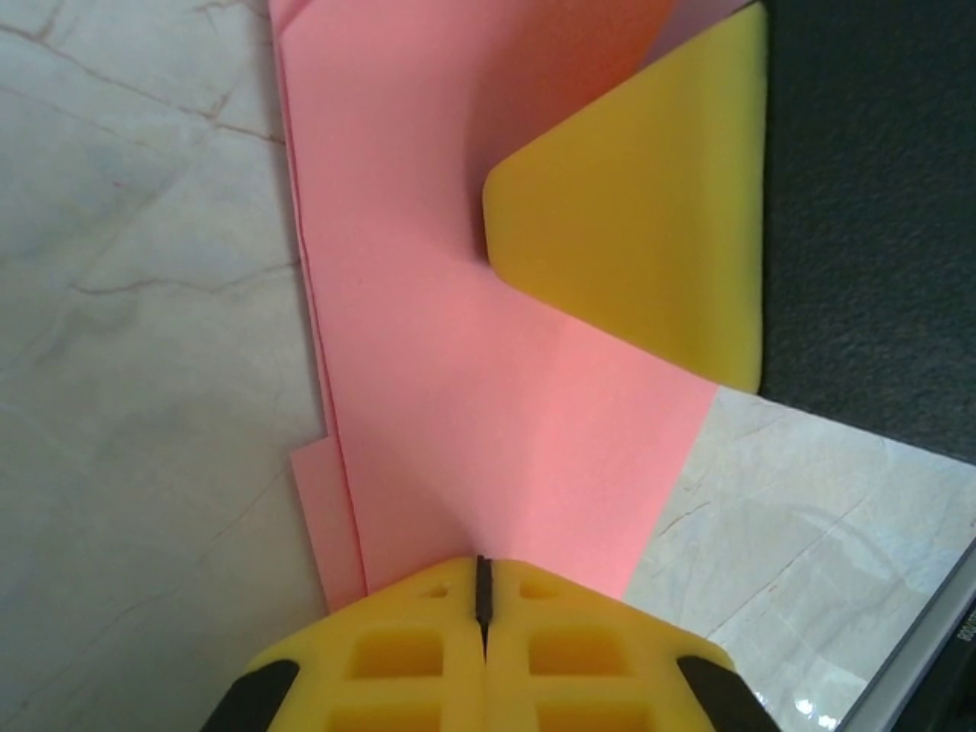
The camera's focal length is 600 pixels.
(1) How far is the sheet @ 488,366 from the end of the gripper fingers?
Solution: 1.4 inches.
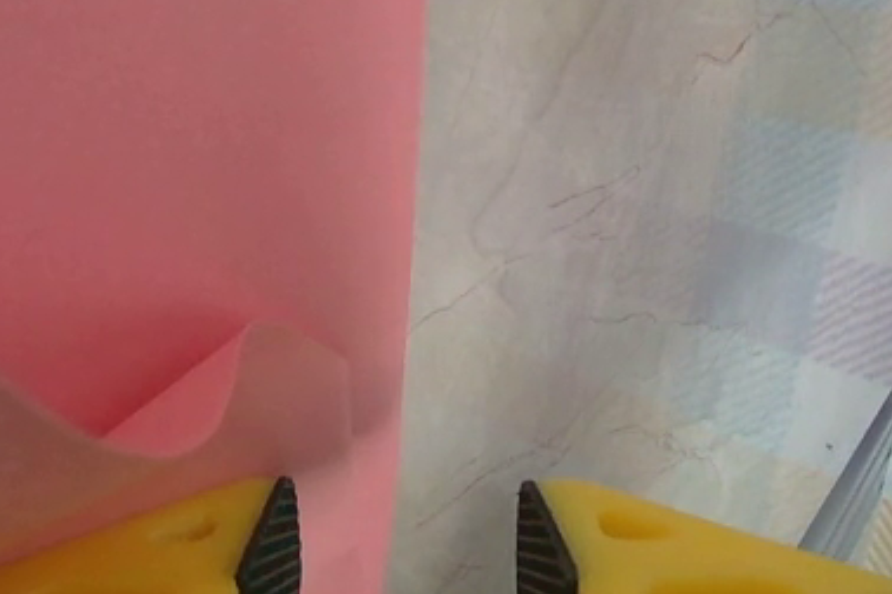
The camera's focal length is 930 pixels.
(2) How far is the paper @ 81,34 from the end of the gripper fingers?
Solution: 2.3 inches.
